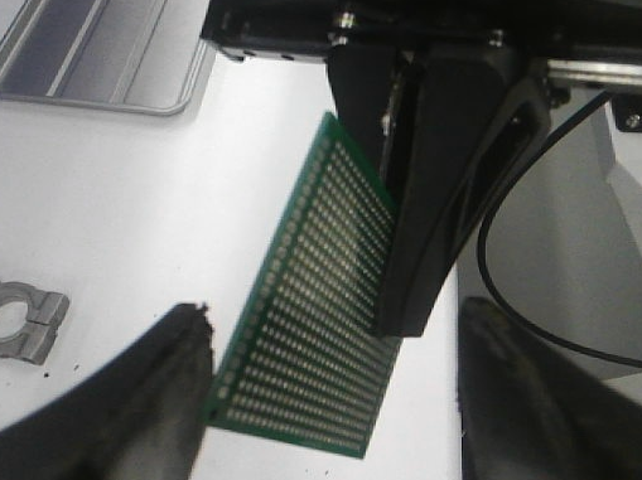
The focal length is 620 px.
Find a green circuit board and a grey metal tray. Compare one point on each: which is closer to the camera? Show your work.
Green circuit board: at (304, 372), depth ~ 13.1 cm
Grey metal tray: at (102, 37), depth ~ 46.6 cm
Comparison: 13.1 < 46.6
Closer: green circuit board
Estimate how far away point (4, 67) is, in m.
0.445
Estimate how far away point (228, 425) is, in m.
0.113
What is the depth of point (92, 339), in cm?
33.8
